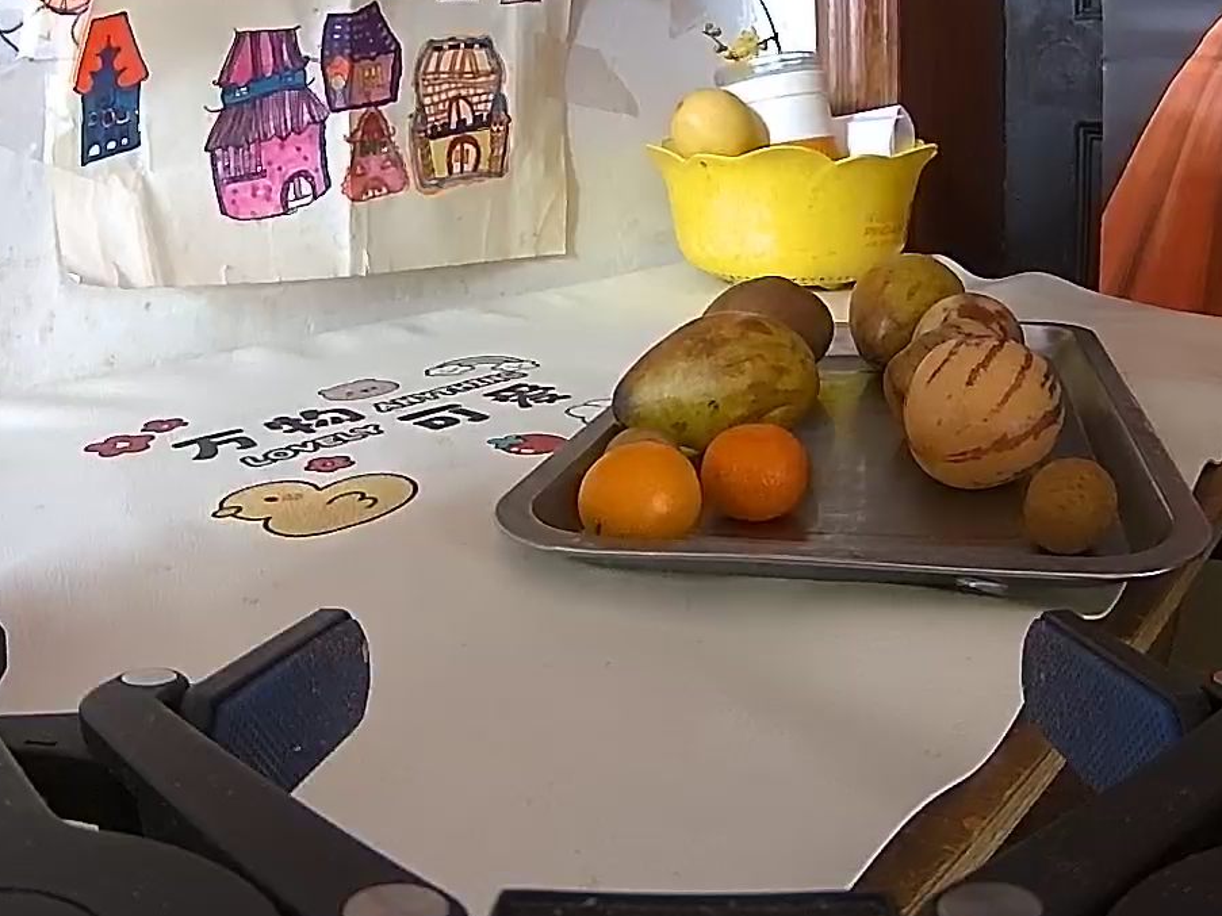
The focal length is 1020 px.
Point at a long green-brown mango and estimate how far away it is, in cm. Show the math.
Pixel: (719, 374)
Endpoints: (615, 411), (812, 353)
Size in the image = √((812 - 615)² + (411 - 353)²) = 205 px
Actual size ≈ 7.4 cm
Depth = focal length · actual size / size in the image = 1020 · 7.4 / 205 = 36.8 cm
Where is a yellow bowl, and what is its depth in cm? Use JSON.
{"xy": [793, 215], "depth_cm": 66.2}
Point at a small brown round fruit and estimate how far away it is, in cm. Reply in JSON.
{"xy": [1073, 506], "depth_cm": 26.6}
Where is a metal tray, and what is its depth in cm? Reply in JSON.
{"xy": [1145, 472], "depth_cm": 29.4}
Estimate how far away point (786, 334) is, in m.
0.37
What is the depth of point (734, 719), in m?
0.21
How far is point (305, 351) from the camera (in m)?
0.55
